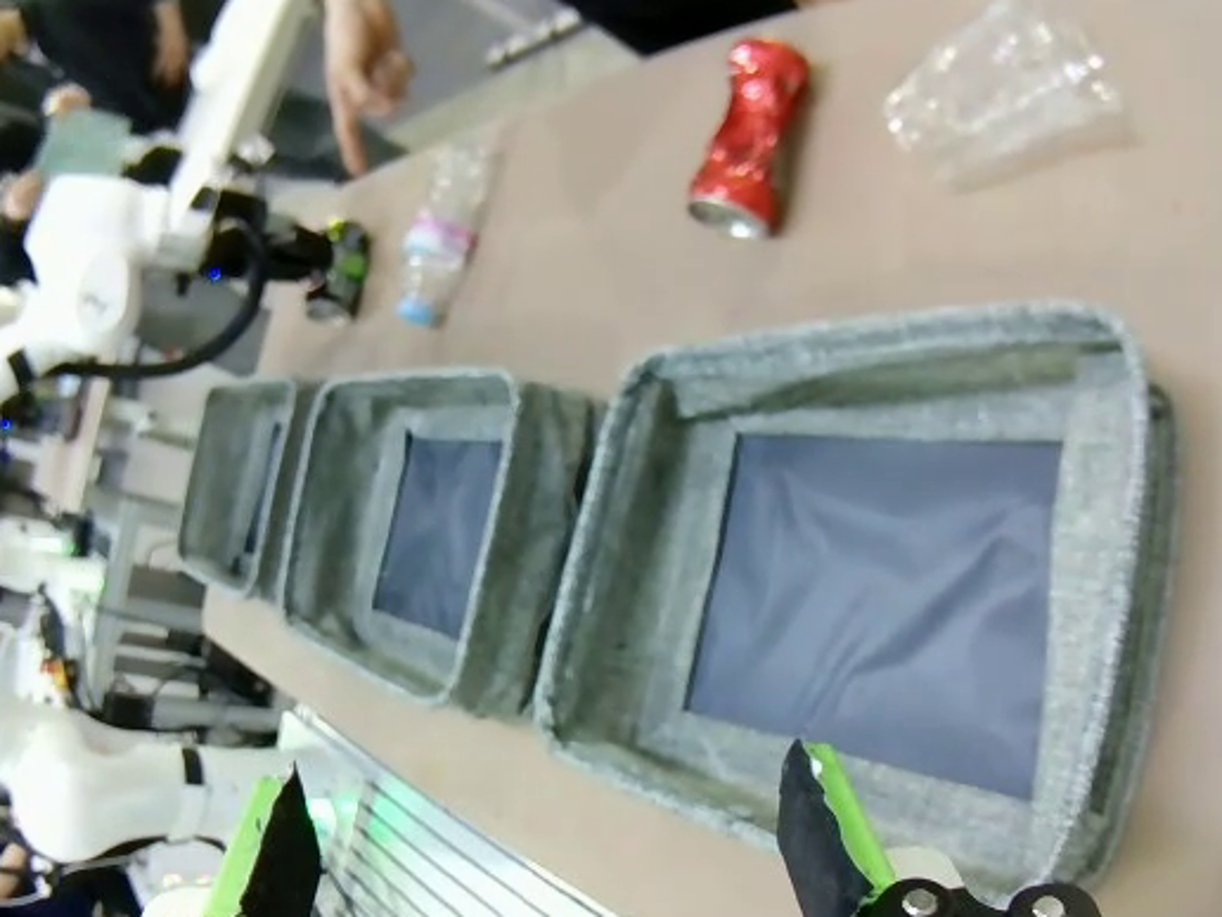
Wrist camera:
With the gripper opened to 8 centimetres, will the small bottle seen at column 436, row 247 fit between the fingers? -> Yes
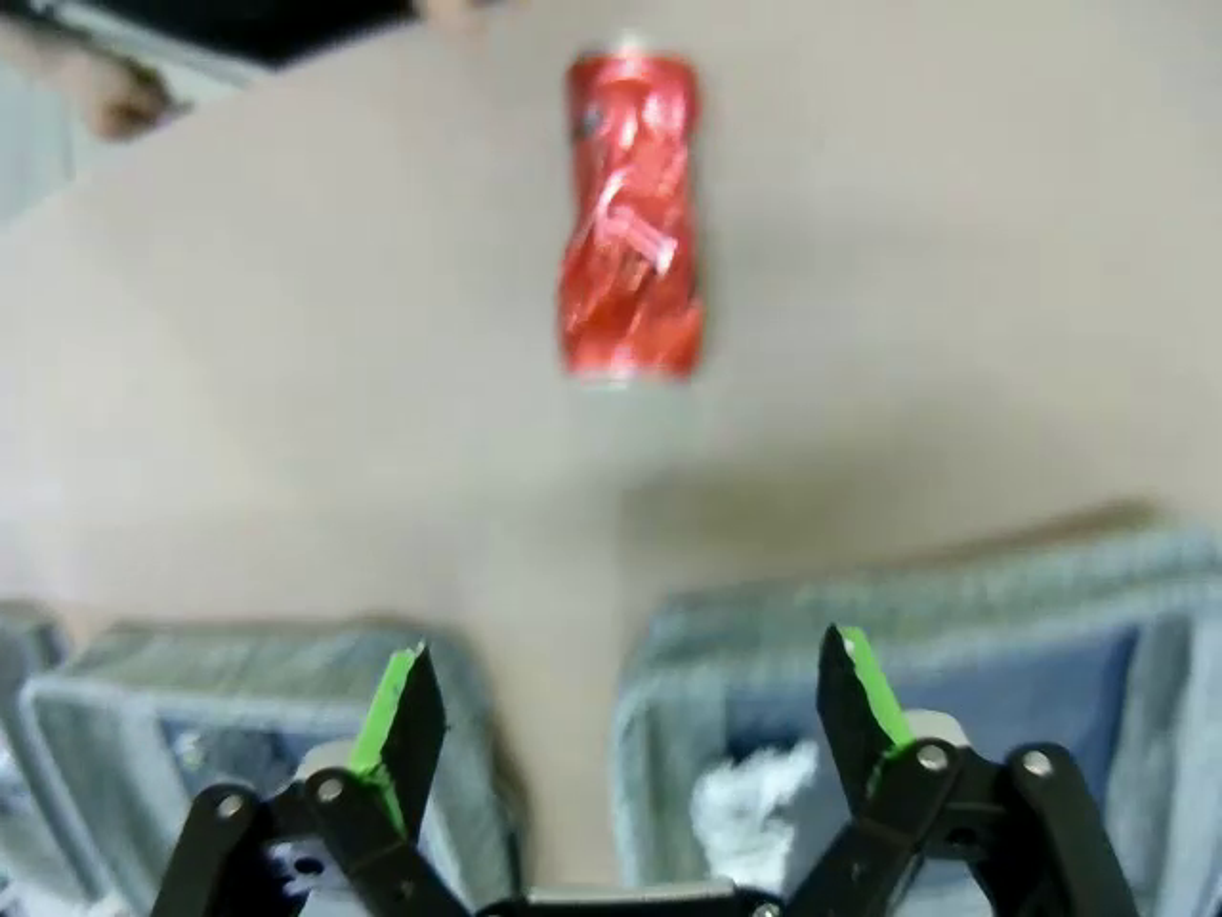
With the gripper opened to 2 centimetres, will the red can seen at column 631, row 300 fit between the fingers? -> No
